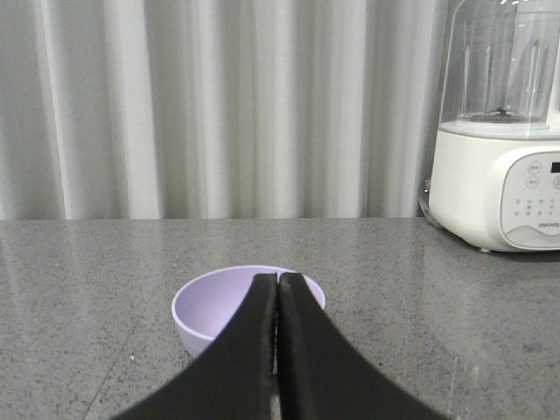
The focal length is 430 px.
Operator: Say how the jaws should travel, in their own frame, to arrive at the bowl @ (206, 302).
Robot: left: 68 mm, down: 173 mm and forward: 250 mm
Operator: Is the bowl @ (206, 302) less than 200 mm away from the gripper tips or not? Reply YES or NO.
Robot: NO
